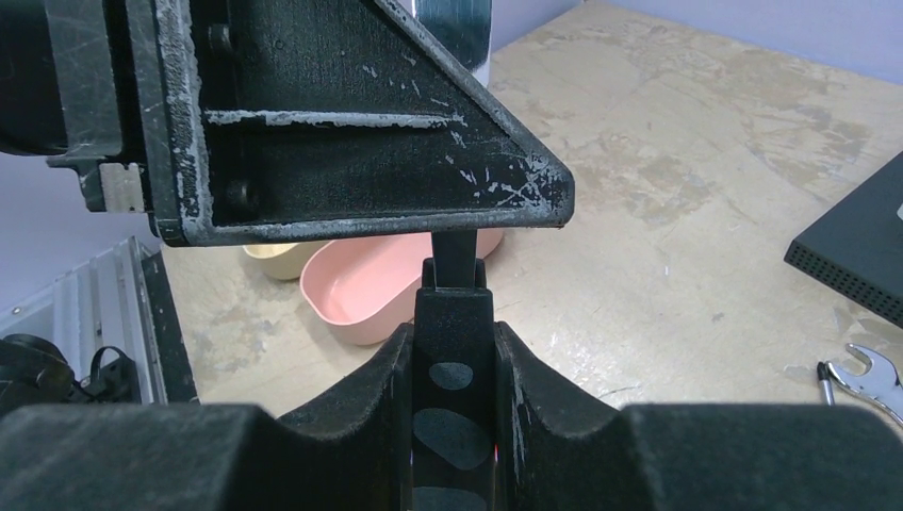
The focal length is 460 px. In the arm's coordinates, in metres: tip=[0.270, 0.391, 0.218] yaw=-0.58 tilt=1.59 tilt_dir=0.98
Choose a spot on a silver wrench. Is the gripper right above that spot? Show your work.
Silver wrench: pixel (875, 388)
Spot straight below the gripper: (454, 343)
Offset right in the picture ≈ 0.220 m
Offset up in the picture ≈ 0.055 m, after correcting for the viewing angle (in raw pixels, the point is below the landing spot)
Picture right, in the arm's axes = (cos(yaw), sin(yaw)) = (cos(-0.58), sin(-0.58)) = (0.836, -0.548)
Picture up, in the arm's axes = (-sin(yaw), cos(yaw)) = (0.548, 0.836)
Move = offset right * picture right + offset up * picture up = 0.220 * (0.836, -0.548) + 0.055 * (0.548, 0.836) = (0.214, -0.075) m
New position = tip + move = (0.270, 0.391) + (0.214, -0.075) = (0.484, 0.316) m
Length of the move = sqrt(0.214^2 + (-0.075)^2) = 0.227 m
Lined up (within 0.02 m)? 0.227 >= 0.02, so no
